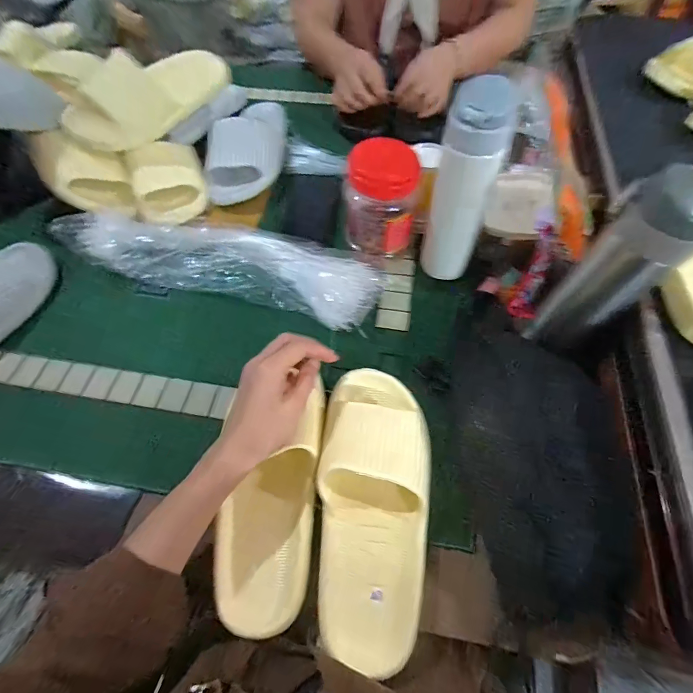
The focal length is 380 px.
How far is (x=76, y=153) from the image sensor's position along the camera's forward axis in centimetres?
55.2

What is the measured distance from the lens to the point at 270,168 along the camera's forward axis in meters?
0.629

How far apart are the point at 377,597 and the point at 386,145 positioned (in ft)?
1.513

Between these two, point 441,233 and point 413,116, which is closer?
point 441,233

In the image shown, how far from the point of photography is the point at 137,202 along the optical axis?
577 mm

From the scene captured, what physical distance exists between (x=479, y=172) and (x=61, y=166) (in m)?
0.567

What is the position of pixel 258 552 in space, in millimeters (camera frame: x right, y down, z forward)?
(-80, 187, 346)

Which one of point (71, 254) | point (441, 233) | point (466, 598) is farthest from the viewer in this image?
point (71, 254)

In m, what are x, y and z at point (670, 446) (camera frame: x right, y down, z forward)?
(0.263, 0.082, 0.309)

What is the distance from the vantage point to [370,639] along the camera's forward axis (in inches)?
12.38

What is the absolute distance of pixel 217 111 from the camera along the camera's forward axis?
0.681 meters

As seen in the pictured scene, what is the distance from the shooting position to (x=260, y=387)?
328 mm

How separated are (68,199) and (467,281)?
588mm

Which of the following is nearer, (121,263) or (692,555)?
(692,555)

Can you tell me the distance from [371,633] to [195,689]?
0.137m

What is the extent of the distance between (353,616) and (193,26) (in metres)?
1.583

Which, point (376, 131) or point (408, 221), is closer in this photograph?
point (408, 221)

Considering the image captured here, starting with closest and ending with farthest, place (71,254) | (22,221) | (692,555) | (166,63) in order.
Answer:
1. (692,555)
2. (71,254)
3. (166,63)
4. (22,221)

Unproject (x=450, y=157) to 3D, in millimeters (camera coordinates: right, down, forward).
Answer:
(107, -195, 393)

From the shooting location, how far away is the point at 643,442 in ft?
1.093

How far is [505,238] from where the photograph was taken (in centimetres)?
49.6

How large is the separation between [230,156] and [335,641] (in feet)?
2.101

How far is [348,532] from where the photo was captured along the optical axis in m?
0.349
